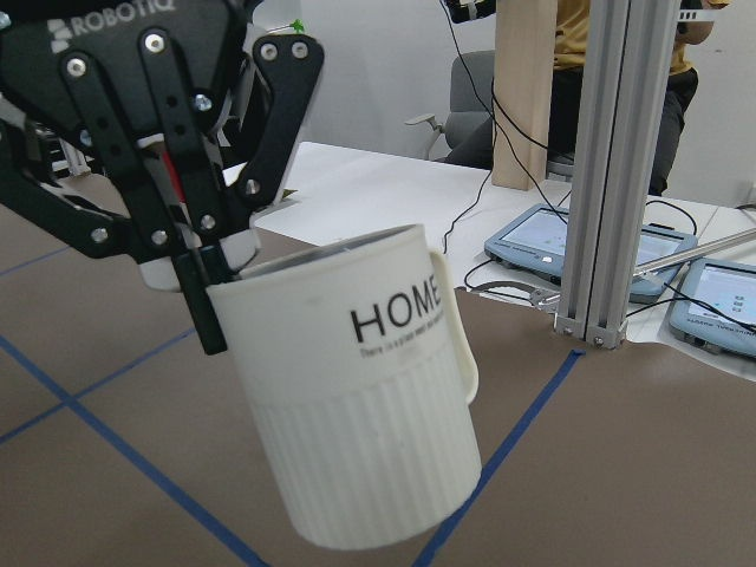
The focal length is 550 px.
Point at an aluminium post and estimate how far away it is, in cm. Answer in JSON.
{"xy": [621, 165], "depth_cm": 47.8}
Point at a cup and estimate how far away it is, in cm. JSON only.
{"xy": [366, 391], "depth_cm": 19.6}
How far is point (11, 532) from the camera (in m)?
0.43
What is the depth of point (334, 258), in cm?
18.6
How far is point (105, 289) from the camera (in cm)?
77.0
